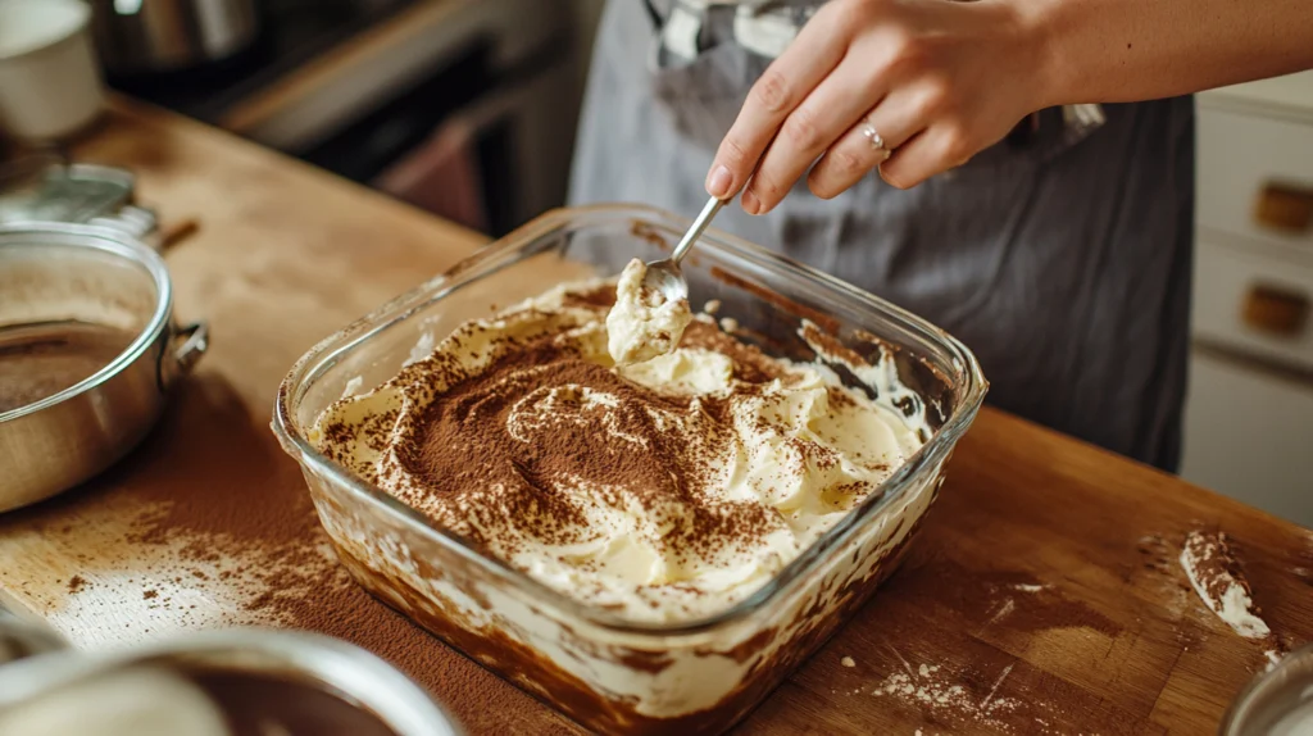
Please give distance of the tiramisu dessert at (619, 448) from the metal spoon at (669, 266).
8.9 cm.
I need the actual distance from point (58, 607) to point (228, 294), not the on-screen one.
21.6 cm.
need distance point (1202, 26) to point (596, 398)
27.7 cm.
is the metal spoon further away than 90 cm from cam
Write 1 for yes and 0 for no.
0
